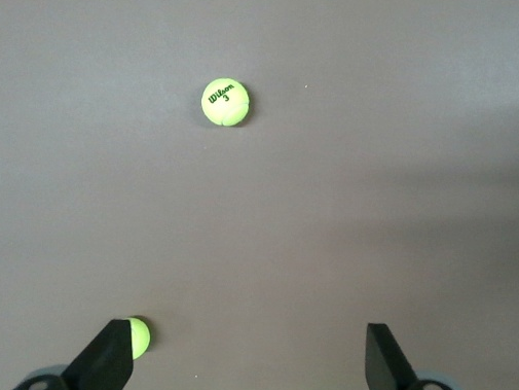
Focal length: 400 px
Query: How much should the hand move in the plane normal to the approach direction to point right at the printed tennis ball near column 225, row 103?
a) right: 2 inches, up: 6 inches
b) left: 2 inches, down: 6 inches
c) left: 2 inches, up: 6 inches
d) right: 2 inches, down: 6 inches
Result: c)
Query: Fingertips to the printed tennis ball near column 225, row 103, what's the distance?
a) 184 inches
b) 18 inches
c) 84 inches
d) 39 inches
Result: b)
